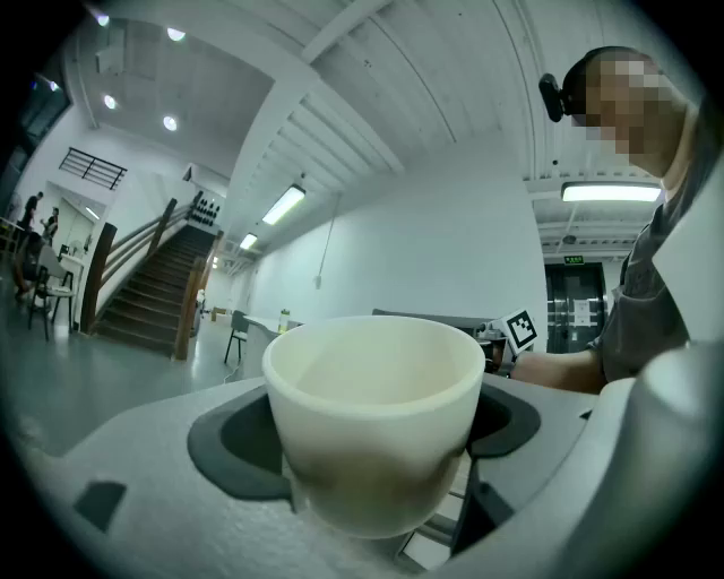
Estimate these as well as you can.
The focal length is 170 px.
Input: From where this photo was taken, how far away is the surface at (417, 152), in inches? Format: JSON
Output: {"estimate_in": 54.9}
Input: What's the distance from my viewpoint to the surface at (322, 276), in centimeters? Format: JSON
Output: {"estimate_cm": 190.4}
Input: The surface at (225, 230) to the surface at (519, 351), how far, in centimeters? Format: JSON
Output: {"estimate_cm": 490.4}
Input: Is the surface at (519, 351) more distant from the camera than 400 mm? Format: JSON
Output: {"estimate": false}
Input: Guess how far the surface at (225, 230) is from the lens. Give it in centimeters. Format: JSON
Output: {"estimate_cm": 324.4}
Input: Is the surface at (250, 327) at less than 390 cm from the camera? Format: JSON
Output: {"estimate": true}
